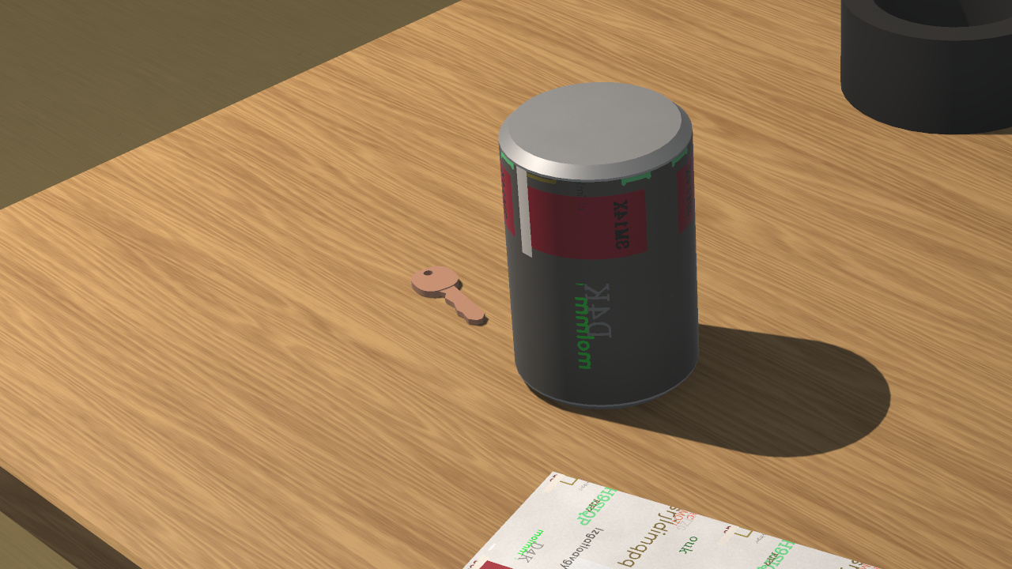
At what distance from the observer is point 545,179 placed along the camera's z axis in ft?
3.118

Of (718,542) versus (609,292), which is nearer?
(718,542)

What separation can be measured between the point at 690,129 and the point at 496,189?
20.0 cm

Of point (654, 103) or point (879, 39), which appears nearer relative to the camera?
point (654, 103)

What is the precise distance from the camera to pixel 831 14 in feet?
4.215

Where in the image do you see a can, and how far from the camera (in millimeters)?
(601, 243), 959 millimeters

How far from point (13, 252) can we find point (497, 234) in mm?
215

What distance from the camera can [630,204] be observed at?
952 mm

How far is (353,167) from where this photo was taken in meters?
1.183

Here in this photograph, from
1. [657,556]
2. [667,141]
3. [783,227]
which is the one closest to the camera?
[657,556]

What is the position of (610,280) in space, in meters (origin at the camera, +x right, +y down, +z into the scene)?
(0.040, -0.002, 0.967)

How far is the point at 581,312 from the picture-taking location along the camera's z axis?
3.203ft

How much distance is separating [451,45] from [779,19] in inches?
6.50

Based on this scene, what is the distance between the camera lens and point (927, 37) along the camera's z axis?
1.151m

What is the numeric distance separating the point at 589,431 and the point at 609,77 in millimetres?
296

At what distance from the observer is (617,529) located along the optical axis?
2.996ft

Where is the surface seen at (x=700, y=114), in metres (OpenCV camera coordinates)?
(0.091, -0.080, 1.205)

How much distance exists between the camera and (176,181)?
1.182m
